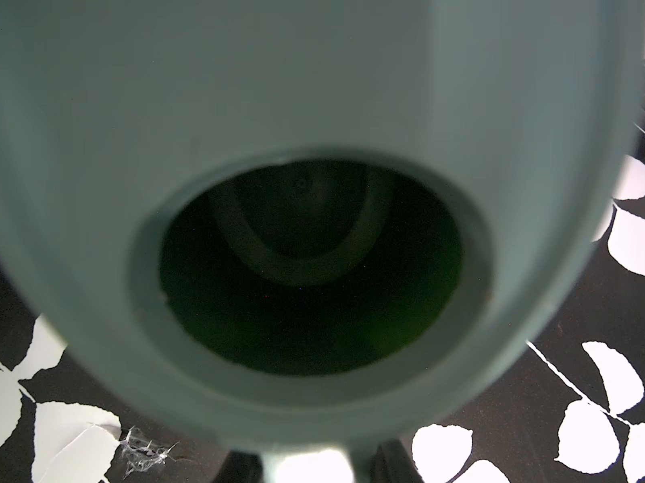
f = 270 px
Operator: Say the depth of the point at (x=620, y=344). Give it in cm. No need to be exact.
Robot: 34 centimetres.
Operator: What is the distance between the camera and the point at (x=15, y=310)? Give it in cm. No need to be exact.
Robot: 28 centimetres.
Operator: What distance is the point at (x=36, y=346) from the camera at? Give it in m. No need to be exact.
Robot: 0.28 metres.
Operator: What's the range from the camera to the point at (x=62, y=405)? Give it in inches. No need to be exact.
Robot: 11 inches.
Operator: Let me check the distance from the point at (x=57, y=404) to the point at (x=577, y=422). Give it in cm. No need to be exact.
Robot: 59 centimetres.
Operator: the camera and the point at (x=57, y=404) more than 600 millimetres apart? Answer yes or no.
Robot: No.
